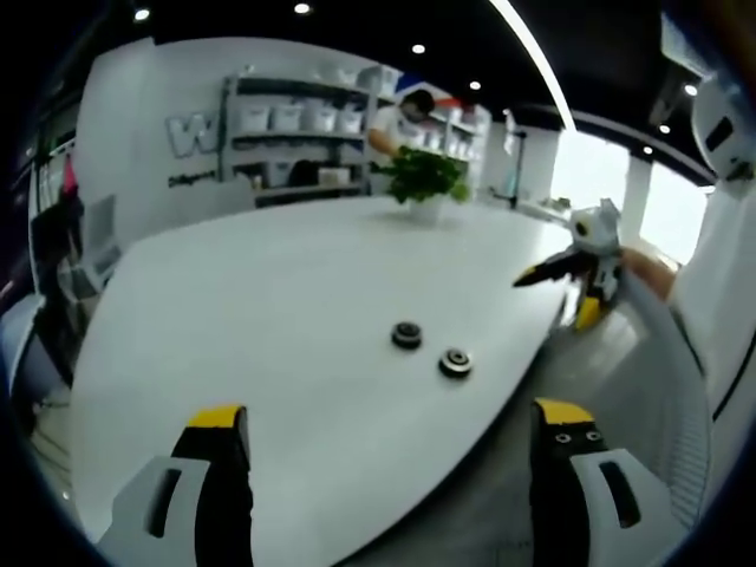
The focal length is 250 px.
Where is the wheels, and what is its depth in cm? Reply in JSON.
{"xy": [406, 336], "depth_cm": 32.5}
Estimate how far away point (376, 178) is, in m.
1.449
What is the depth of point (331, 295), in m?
0.429
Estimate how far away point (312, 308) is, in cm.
39.1
